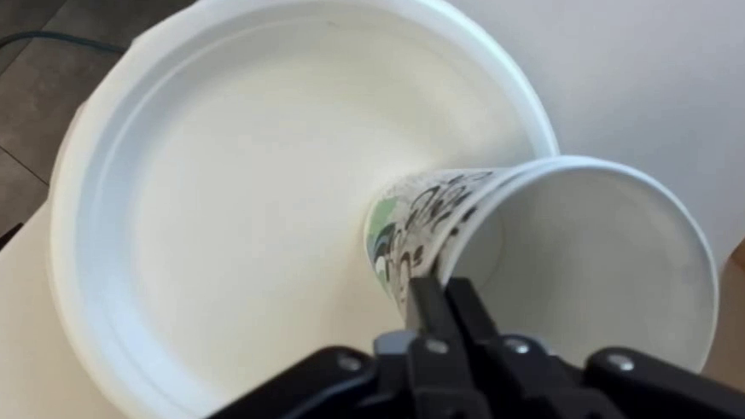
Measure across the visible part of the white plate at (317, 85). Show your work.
Real size ≈ 15.4 cm
Edges: (122, 57), (385, 295)
Size in the image = sqrt((385 - 122)^2 + (295 - 57)^2) = 355 px
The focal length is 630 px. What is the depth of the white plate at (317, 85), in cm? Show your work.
Depth = focal length * real size / size in the image = 630 * 15.4 / 355 = 27.3 cm
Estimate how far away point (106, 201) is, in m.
0.26
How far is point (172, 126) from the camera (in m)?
0.26
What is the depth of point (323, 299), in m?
0.29
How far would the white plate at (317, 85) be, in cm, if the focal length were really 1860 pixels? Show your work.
Depth = focal length * real size / size in the image = 1860 * 15.4 / 355 = 80.7 cm
